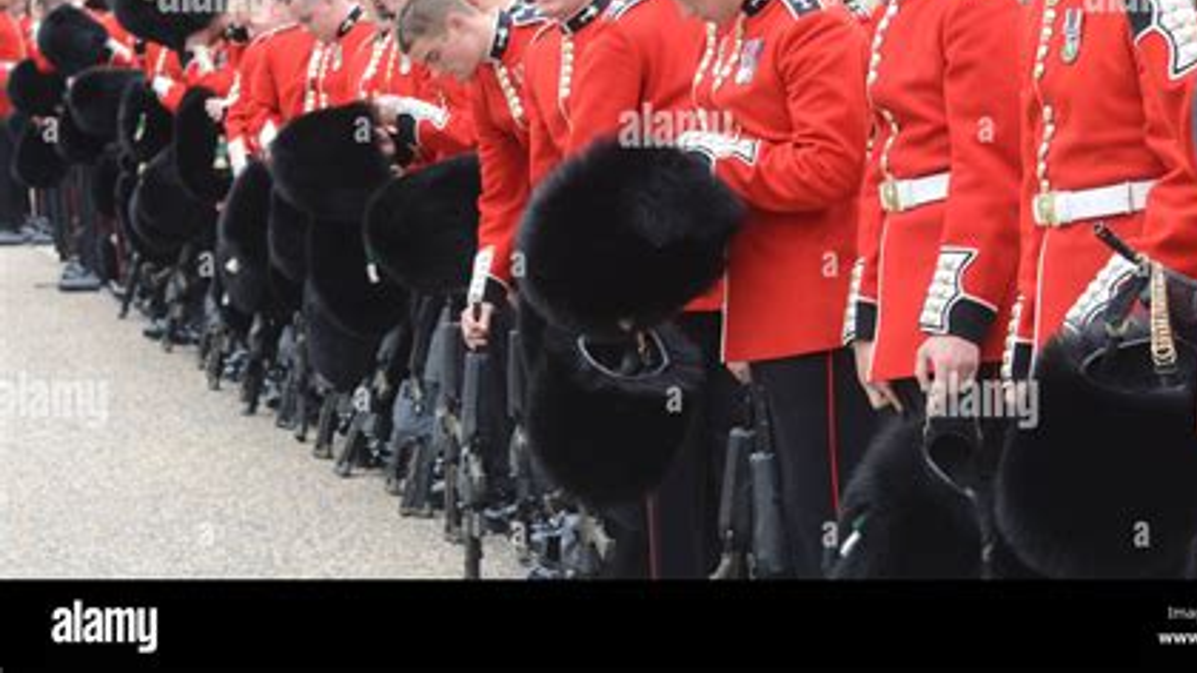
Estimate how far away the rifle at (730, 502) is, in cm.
1571.1
